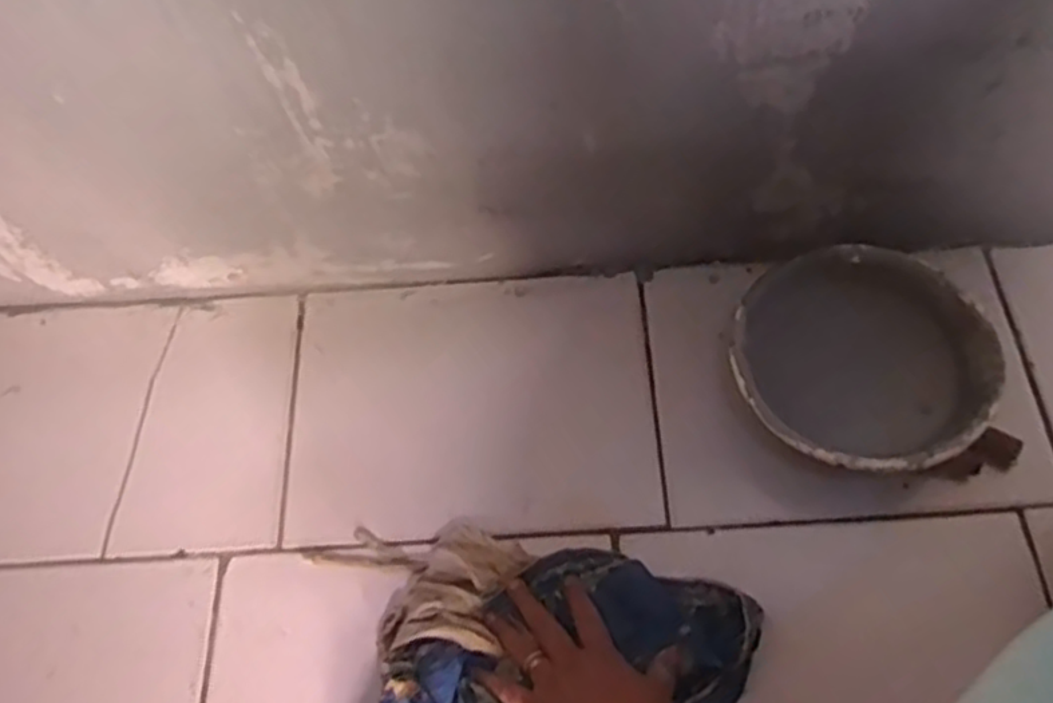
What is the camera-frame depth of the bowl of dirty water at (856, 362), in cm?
69.6
